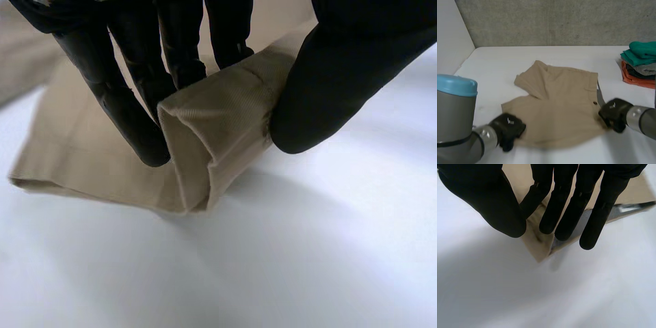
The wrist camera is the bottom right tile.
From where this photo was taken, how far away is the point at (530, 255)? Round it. 20 centimeters.
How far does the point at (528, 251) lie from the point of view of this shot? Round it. 20 centimeters.
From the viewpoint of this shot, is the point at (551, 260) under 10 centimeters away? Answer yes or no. No.
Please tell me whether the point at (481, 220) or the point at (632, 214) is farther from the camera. The point at (632, 214).
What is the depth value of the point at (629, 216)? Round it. 30 centimeters.
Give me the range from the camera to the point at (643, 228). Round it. 30 centimeters.
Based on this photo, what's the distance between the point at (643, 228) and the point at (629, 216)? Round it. 5 centimeters.
